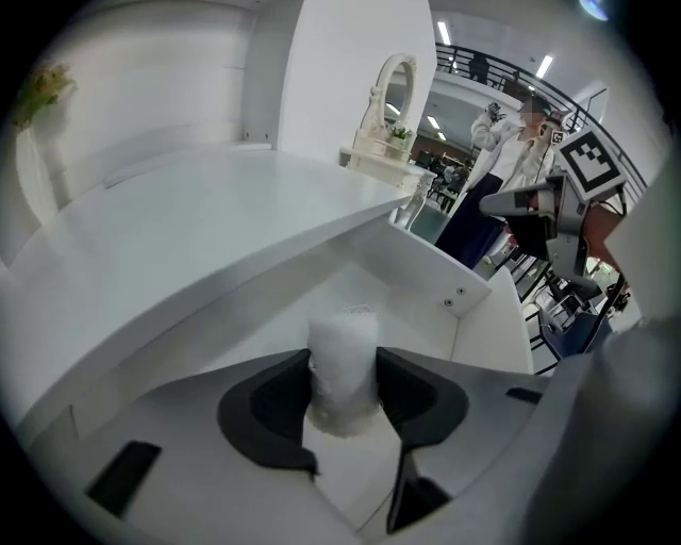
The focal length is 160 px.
Query: How much distance separates the camera from the point at (x=288, y=286), in centimetres?
Result: 22 centimeters
Query: Looking at this photo, what's the depth of the point at (x=283, y=233), in centimetres?
Result: 9 centimeters
Query: Guess how far the point at (x=454, y=319) is from the lens. Answer in centimetres.
Result: 24 centimeters
Query: From the camera, how far is the point at (x=341, y=269), in centimetres?
Result: 27 centimeters
